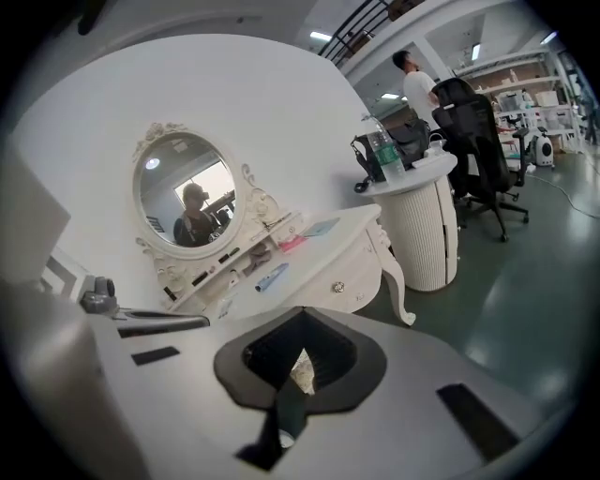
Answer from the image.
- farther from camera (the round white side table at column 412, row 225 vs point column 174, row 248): the round white side table at column 412, row 225
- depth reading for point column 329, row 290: 362mm
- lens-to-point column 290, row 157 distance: 707mm
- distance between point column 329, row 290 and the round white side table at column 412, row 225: 533mm
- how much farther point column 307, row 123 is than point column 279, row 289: 437mm
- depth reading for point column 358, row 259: 387mm
